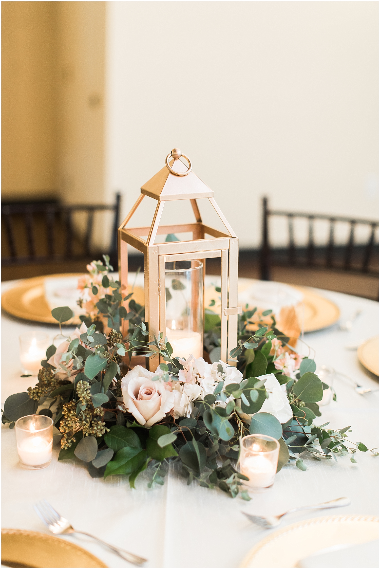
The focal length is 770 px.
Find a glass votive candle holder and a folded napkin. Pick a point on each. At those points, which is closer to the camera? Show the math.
Glass votive candle holder: at (259, 460), depth ≈ 102.9 cm
Folded napkin: at (63, 293), depth ≈ 168.8 cm
Depths: 102.9 < 168.8
Answer: glass votive candle holder
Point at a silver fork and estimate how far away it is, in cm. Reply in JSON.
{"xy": [67, 528], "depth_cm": 95.6}
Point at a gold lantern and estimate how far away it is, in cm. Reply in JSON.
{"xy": [181, 264], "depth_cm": 121.1}
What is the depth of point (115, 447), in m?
1.055
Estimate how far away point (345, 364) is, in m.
1.426
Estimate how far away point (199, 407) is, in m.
1.058
